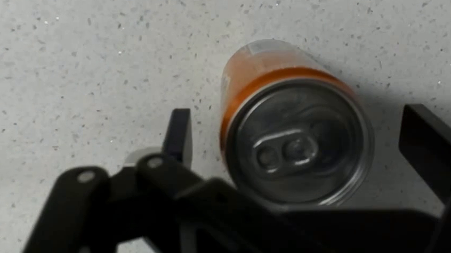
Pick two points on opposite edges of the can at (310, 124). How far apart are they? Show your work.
Real size ≈ 5.4 cm
Edge pixels: (220, 124), (370, 124)
Size in pixels = 370 - 220 = 150 px
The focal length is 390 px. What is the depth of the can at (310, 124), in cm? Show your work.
Depth = focal length · real size / size in pixels = 390 · 5.4 / 150 = 14.0 cm
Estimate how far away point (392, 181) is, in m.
0.257
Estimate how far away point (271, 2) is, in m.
0.232
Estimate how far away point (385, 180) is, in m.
0.256
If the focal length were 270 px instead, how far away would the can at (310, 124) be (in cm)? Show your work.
Depth = focal length · real size / size in pixels = 270 · 5.4 / 150 = 9.7 cm
